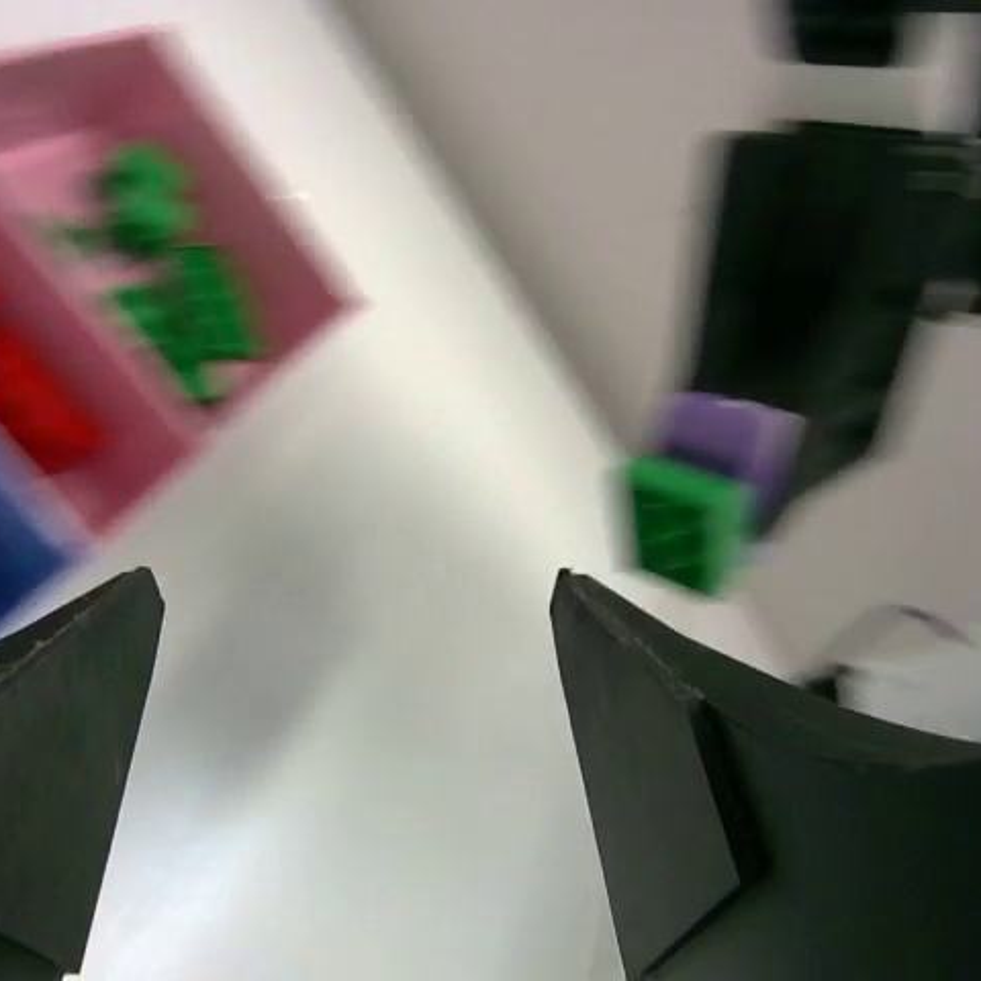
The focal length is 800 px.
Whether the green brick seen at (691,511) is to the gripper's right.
yes
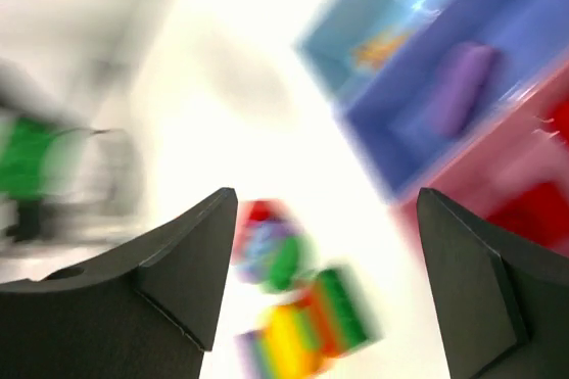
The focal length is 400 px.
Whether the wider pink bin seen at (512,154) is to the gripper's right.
yes
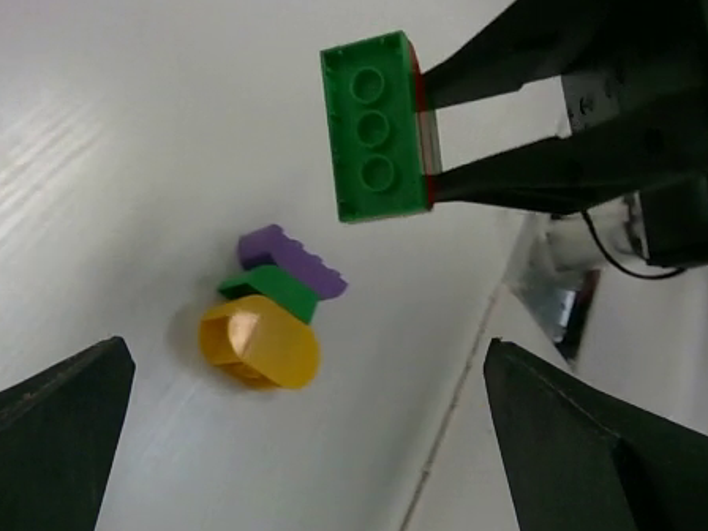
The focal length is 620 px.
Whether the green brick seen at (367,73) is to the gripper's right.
yes
